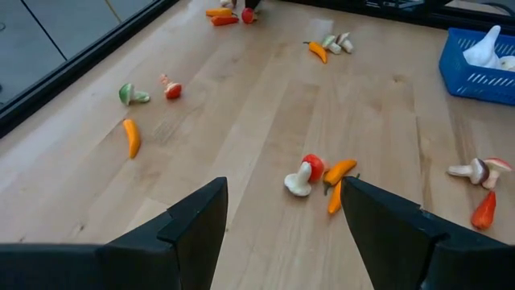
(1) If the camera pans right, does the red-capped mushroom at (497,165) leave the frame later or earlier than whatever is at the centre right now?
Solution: later
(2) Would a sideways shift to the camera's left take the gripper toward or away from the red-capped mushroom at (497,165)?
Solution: away from
